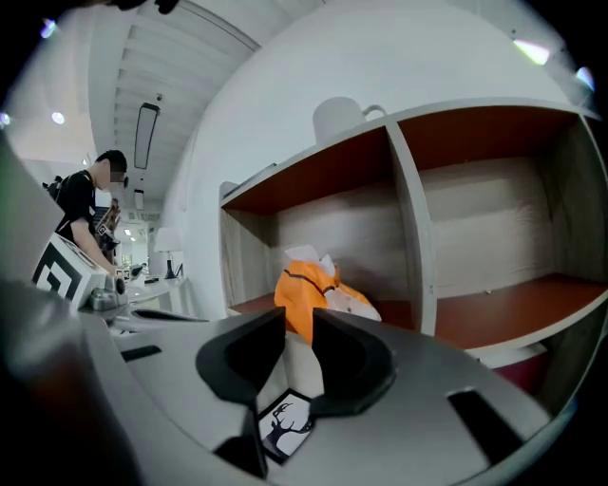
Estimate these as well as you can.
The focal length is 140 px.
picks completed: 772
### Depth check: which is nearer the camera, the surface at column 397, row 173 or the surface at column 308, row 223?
surface at column 397, row 173

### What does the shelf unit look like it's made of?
It looks like wood or wood-effect board.

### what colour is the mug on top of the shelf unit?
white

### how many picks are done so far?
772 picks

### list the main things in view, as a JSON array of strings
["gripper", "shelf unit", "mug", "soft pack", "person", "table lamp", "ceiling lights", "cube with black and white marker"]

